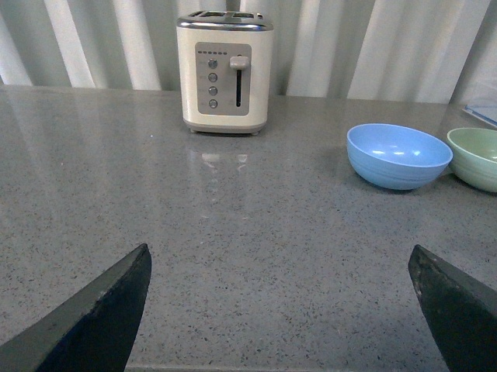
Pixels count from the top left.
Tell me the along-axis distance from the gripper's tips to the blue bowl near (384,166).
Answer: Close to 10.3 in.
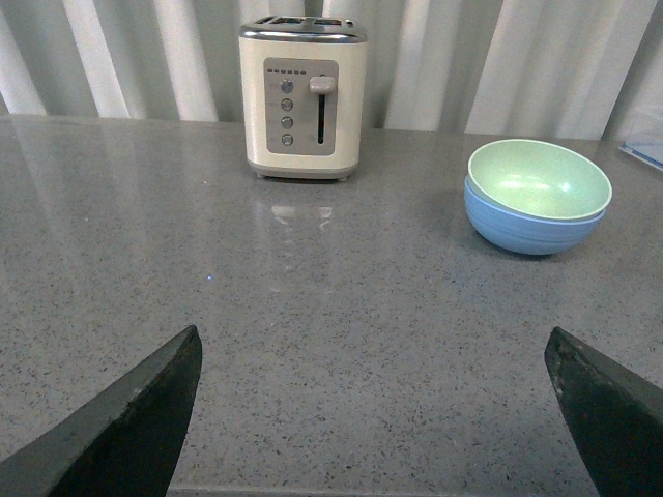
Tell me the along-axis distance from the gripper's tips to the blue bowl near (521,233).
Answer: Close to 10.3 in.
